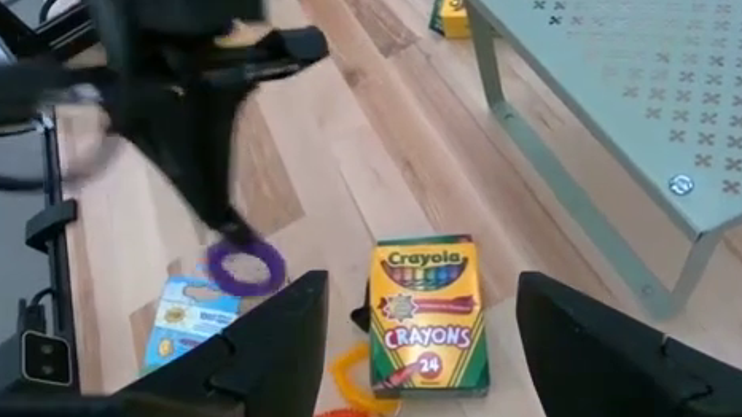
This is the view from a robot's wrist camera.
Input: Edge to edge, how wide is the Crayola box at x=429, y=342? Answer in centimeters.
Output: About 7.1 cm, judging by the image.
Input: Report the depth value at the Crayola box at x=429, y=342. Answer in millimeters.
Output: 323 mm from the camera.
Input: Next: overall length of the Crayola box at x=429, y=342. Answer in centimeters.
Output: Around 10.4 cm, longest side.
